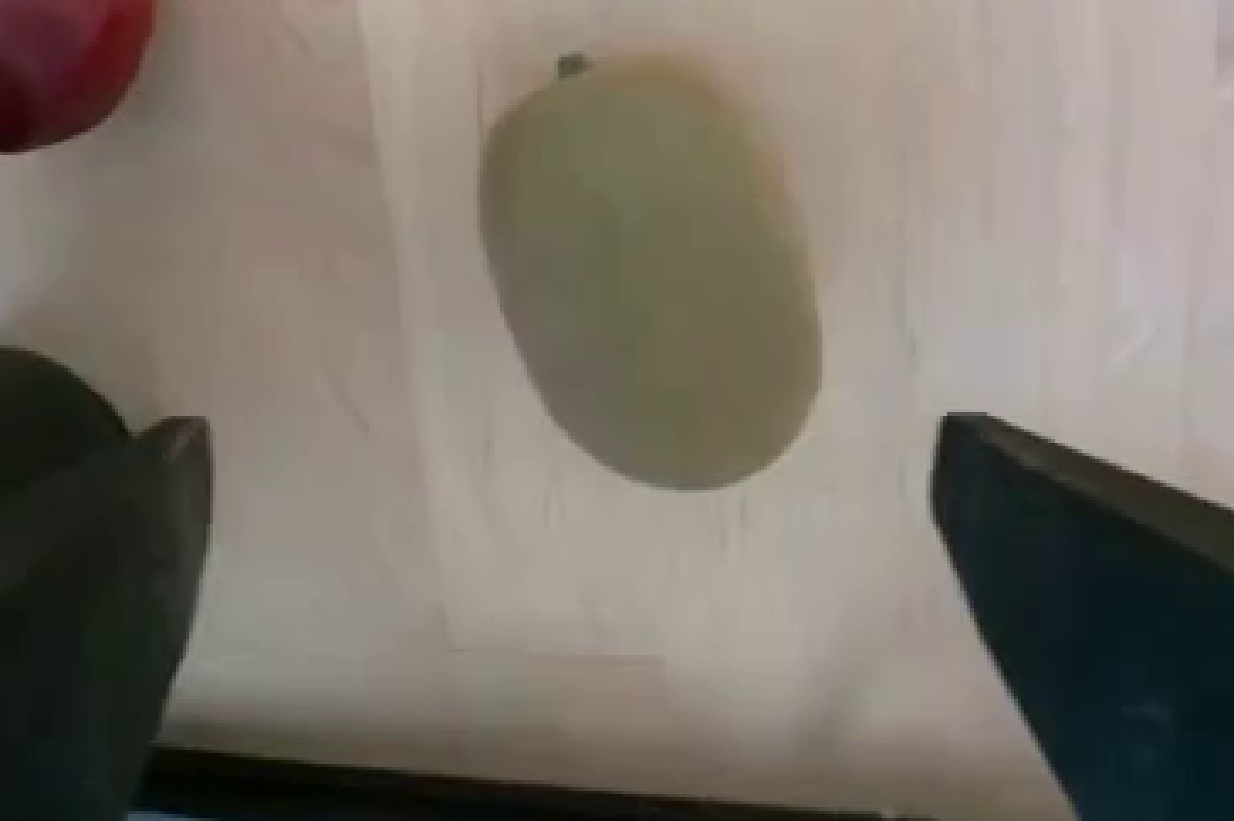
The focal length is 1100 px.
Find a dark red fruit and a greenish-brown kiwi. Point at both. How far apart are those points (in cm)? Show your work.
Dark red fruit: at (15, 8), depth ≈ 18.0 cm
Greenish-brown kiwi: at (654, 268), depth ≈ 16.0 cm
Gap across the image ≈ 11.1 cm
Depth gap = 18.0 - 16.0 = 2.0 cm
Distance = √(gap across the image² + depth gap²) = √(11.1² + 2.0²) = 11.3 cm
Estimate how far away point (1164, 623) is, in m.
0.076
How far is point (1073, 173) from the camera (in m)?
0.179
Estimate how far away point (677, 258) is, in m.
0.159
